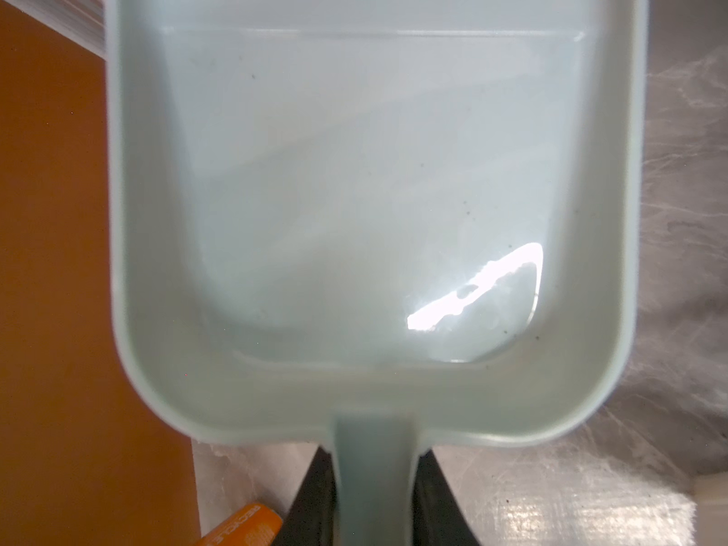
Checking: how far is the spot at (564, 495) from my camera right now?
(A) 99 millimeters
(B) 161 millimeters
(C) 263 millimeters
B
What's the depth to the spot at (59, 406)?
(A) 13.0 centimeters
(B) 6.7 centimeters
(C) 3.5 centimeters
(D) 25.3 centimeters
D
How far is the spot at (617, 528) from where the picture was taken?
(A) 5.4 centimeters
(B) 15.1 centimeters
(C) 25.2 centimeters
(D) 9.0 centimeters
B
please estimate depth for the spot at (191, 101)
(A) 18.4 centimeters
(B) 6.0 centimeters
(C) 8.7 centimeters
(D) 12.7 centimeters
C
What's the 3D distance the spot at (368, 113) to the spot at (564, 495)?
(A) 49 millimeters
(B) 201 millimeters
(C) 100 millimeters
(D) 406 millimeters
B
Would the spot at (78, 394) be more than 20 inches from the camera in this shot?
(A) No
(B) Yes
A
